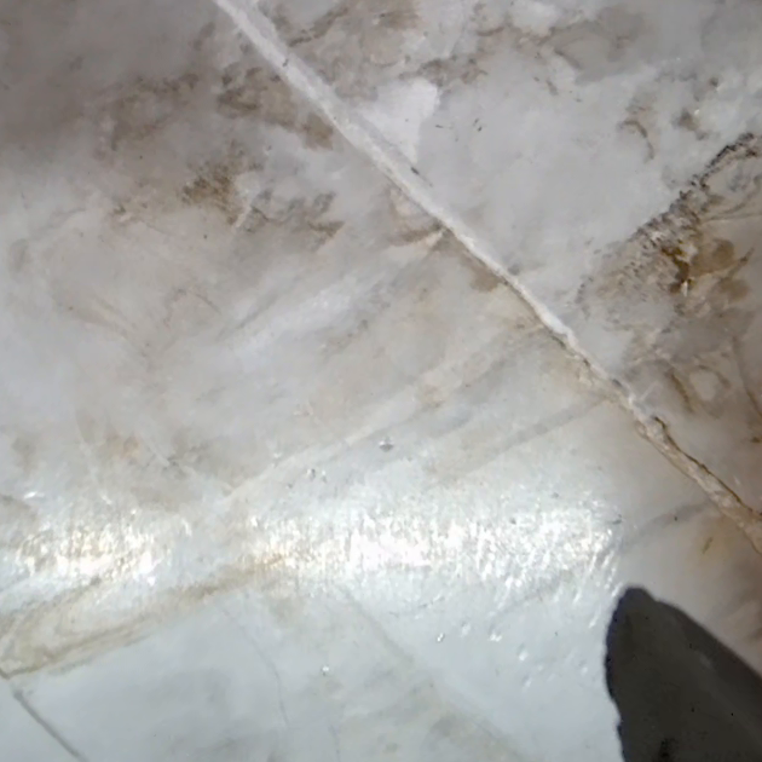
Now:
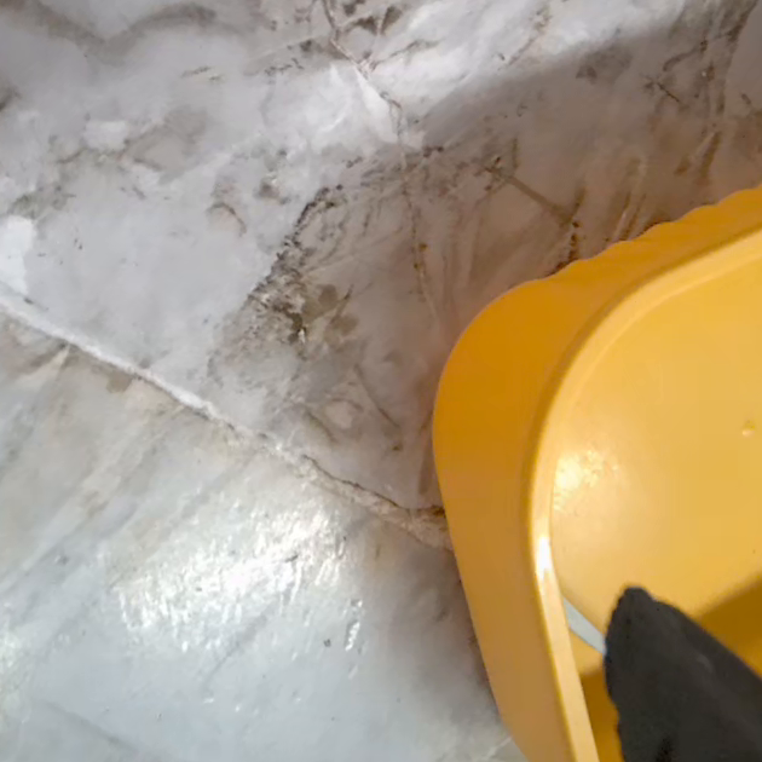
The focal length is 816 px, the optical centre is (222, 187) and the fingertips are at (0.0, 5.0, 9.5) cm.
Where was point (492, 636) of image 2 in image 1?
out of view
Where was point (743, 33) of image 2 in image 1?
out of view
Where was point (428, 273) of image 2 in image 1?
out of view
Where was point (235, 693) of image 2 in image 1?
[522, 640]
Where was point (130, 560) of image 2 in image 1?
[452, 468]
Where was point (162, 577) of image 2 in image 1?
[480, 496]
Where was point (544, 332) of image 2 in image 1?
out of view
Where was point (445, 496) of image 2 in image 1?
out of view
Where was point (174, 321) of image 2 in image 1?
[556, 234]
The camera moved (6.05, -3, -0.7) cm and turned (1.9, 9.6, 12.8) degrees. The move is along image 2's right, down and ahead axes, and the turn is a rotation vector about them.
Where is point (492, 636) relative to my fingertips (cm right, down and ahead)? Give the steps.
Match in image 1: out of view, so can't triangulate
Depth by eye ~ 21.5 cm
Right of the camera ~ 7.1 cm
Down from the camera ~ 11.1 cm
Offset = (right, down, depth) - fingertips = (7.1, 11.1, 21.5) - (0.0, 5.0, 9.5) = (7.1, 6.1, 12.0) cm
Between the fingers? no
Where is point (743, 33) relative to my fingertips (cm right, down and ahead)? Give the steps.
Match in image 1: out of view, so can't triangulate
Depth by eye ~ 26.4 cm
Right of the camera ~ 16.9 cm
Down from the camera ~ -4.7 cm
Offset = (right, down, depth) - fingertips = (16.9, -4.7, 26.4) - (0.0, 5.0, 9.5) = (16.9, -9.7, 16.9) cm
Between the fingers? no
